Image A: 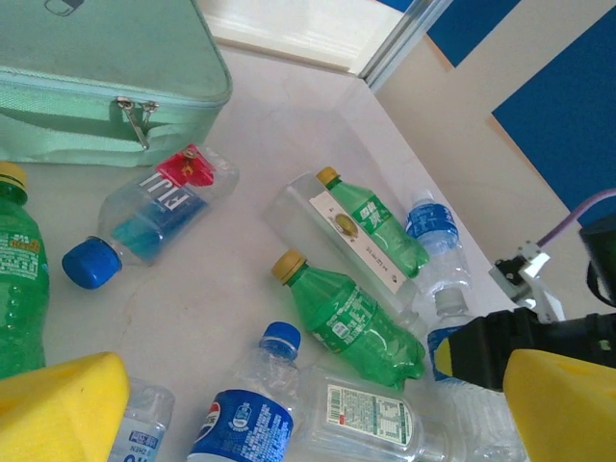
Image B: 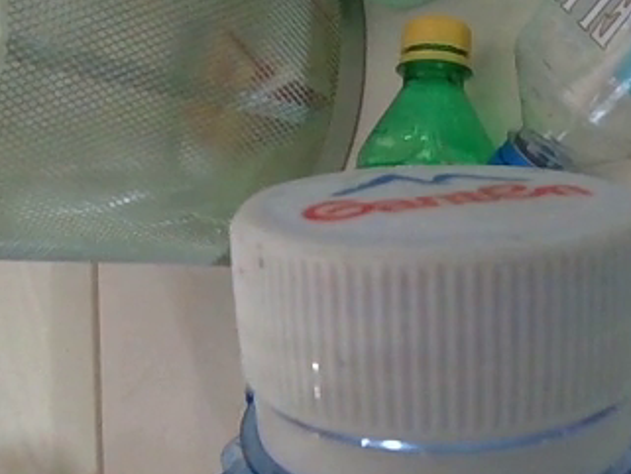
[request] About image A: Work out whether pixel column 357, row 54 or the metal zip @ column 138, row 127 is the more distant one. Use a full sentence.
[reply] Given pixel column 357, row 54 and the metal zip @ column 138, row 127, the farther one from the lens is pixel column 357, row 54.
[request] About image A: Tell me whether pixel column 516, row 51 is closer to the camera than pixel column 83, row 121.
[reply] no
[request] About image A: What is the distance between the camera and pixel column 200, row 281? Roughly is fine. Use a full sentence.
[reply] Pixel column 200, row 281 lies at roughly 33 cm from the camera.
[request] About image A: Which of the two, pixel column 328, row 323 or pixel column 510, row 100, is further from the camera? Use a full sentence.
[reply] Comparing how far pixel column 328, row 323 and pixel column 510, row 100 are from the camera, the farther is pixel column 510, row 100.
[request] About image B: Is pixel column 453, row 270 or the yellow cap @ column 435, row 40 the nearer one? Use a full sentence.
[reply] Comparing pixel column 453, row 270 with the yellow cap @ column 435, row 40, the nearer to the camera is pixel column 453, row 270.
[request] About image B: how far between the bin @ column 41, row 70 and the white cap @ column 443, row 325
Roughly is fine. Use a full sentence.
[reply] The real-world distance between the bin @ column 41, row 70 and the white cap @ column 443, row 325 is approximately 28 cm.
